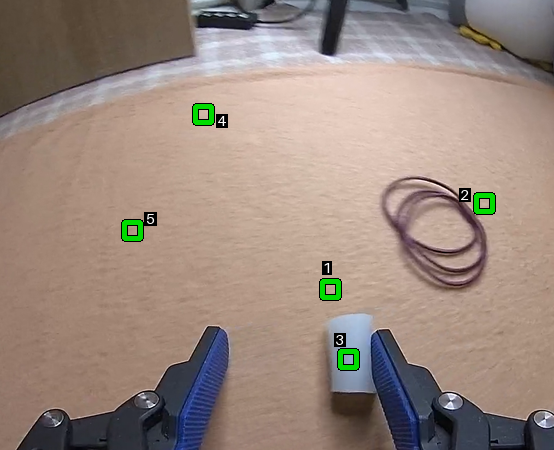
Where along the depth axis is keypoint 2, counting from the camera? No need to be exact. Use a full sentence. From where the picture was taken, keypoint 2 is about 0.16 metres away.
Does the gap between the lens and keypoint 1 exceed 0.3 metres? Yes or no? No
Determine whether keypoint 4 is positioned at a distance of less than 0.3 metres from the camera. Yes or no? Yes
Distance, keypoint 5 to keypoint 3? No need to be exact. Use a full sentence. A string stretched from keypoint 5 to keypoint 3 would measure 0.12 metres.
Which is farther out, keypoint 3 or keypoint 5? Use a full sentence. Between keypoint 3 and keypoint 5, the object deeper in the scene is keypoint 5.
